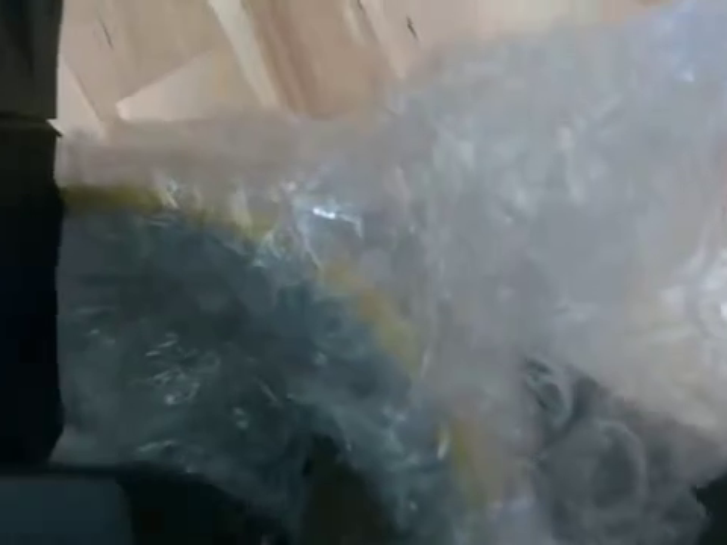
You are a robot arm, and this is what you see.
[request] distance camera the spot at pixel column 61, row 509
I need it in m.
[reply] 0.034 meters
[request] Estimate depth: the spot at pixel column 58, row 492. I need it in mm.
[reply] 34 millimeters
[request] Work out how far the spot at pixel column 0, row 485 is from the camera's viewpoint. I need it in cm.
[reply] 3.4 centimeters
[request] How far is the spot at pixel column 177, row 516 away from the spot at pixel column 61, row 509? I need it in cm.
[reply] 1.0 centimeters
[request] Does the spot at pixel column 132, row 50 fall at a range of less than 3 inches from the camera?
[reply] no
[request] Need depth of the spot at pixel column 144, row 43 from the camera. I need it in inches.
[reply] 5.7 inches
